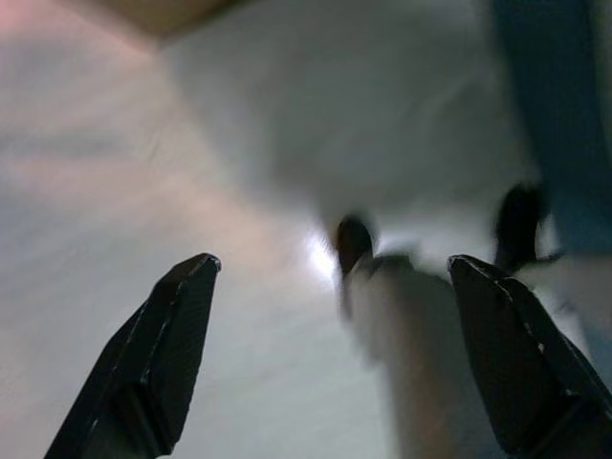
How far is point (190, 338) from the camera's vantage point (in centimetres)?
8.6

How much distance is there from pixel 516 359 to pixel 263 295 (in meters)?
0.566

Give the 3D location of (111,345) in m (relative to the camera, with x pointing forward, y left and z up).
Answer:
(0.073, 0.037, -0.022)

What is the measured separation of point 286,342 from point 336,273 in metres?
0.142

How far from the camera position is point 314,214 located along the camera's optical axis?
0.614 meters

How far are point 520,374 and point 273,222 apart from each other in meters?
0.547

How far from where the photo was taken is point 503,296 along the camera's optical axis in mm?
84

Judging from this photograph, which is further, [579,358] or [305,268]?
[305,268]

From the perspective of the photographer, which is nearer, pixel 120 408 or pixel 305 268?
pixel 120 408

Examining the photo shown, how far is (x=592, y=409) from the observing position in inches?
2.53

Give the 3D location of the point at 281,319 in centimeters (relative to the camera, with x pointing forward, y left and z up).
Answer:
(63.2, 4.2, -15.2)

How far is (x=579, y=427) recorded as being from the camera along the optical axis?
67 mm

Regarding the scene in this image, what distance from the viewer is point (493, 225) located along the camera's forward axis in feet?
2.054

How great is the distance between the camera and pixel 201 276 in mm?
97

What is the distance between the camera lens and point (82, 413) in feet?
0.205

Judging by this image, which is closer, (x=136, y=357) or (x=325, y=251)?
(x=136, y=357)

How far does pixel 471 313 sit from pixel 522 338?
22mm

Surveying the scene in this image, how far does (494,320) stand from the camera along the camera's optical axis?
0.086 m

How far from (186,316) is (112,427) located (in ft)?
0.083

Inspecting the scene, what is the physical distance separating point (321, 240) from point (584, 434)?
0.554m

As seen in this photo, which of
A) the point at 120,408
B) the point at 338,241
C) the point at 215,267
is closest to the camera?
the point at 120,408

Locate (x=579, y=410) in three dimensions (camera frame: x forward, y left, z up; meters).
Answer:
(0.065, -0.046, -0.031)

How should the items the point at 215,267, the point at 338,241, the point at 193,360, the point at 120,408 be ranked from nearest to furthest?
the point at 120,408, the point at 193,360, the point at 215,267, the point at 338,241
